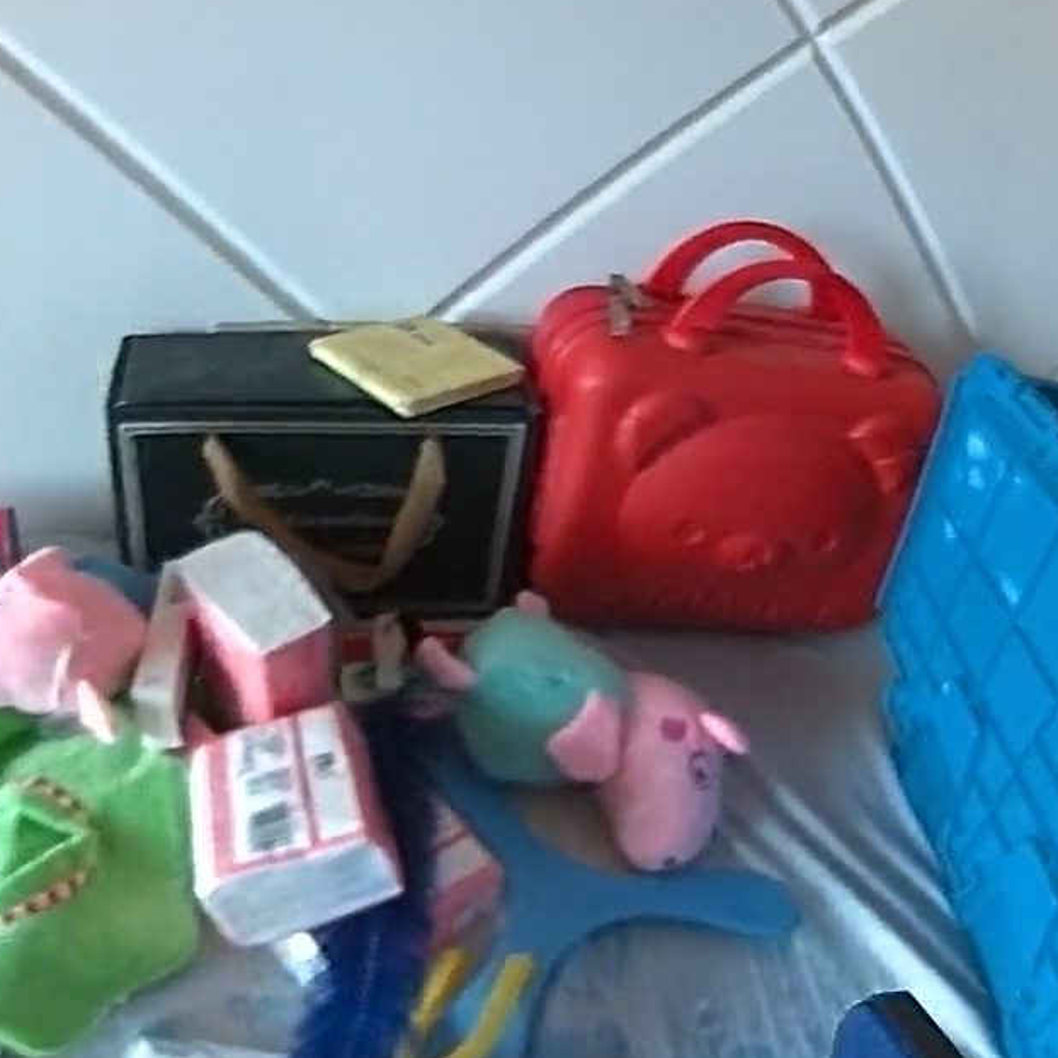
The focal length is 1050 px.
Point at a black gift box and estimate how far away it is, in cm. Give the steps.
Location: (324, 455)
Edges: (107, 425), (528, 504)
Apparent size = √((528 - 107)² + (504 - 425)²) = 428 px
Physical size ≈ 27.9 cm
Depth = focal length · physical size / apparent size = 1050 · 27.9 / 428 = 68.4 cm
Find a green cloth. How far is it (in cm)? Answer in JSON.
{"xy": [41, 878], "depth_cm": 48.2}
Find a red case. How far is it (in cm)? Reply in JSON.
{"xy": [730, 463], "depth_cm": 63.2}
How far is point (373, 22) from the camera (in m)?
0.585
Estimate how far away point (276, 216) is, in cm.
67.7
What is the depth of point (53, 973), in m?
0.467
